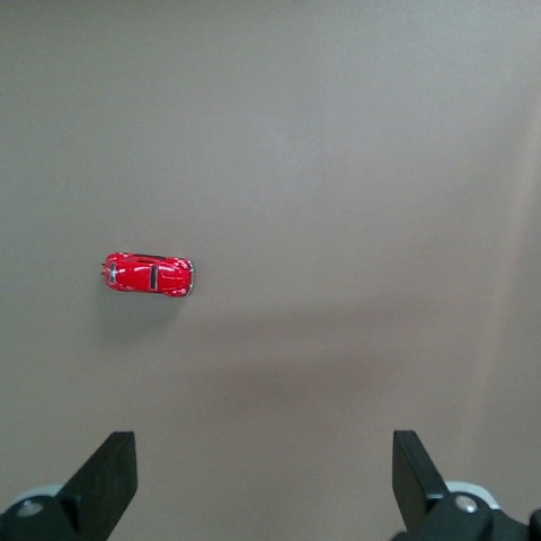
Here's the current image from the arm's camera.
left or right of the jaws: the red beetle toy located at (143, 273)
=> left
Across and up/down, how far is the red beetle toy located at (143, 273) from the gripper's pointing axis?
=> 16.5 cm to the left and 3.4 cm up
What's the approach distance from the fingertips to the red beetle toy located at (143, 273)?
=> 34.9 cm
